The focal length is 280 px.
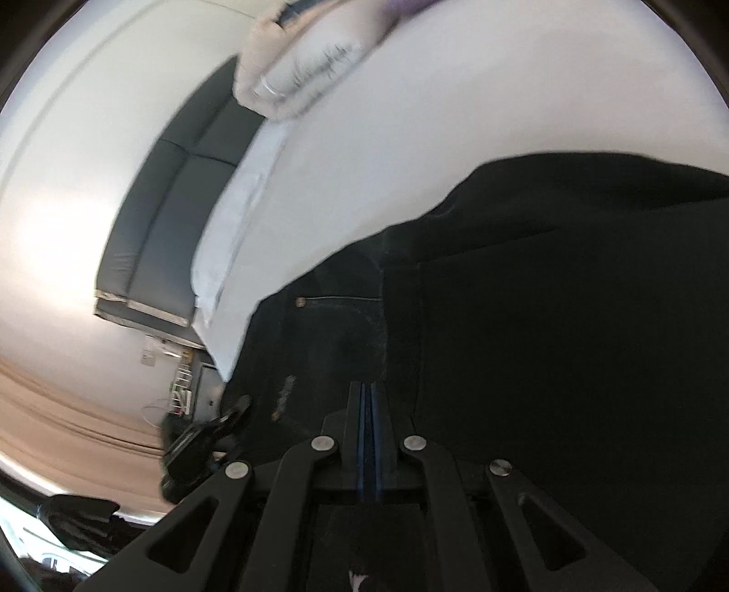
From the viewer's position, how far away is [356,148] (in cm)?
37.1

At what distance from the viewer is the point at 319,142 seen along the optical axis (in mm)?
542

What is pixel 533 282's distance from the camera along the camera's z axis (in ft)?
0.384

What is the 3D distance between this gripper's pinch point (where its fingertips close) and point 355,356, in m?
0.075

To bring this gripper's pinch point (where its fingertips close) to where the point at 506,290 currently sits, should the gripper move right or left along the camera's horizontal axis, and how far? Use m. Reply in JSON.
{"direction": "right", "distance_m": 0.068}

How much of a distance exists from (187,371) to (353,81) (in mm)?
1381

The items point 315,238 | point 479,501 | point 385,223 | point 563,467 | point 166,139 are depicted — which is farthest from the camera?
point 166,139

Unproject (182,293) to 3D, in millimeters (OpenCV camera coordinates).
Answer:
(-879, -95, 1130)

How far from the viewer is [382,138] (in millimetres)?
321

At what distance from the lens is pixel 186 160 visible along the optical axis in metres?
1.061

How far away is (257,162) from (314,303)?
3.509 feet

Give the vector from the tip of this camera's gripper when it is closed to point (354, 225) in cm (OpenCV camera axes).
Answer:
(-1.5, -13.3, 17.0)

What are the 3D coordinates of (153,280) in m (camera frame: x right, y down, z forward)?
(-1.017, -0.155, 1.048)

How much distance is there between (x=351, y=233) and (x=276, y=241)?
0.860ft

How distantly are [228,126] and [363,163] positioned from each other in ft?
4.530

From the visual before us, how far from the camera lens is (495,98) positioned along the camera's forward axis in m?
0.186

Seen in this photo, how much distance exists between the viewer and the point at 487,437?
114 mm

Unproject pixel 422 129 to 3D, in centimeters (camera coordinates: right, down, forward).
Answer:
(6.2, -20.4, 26.0)

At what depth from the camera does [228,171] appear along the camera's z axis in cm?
119.2

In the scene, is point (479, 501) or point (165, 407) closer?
point (479, 501)

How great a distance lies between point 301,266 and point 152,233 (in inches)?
46.76

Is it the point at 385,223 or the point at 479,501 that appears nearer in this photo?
the point at 479,501

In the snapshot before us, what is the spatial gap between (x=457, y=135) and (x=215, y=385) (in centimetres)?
124.0

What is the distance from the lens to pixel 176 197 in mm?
1067

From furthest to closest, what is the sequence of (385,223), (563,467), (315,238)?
(315,238) > (385,223) > (563,467)

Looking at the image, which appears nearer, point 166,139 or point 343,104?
point 343,104

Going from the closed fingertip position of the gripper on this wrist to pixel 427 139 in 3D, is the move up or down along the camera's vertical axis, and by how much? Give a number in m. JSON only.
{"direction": "up", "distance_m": 0.218}
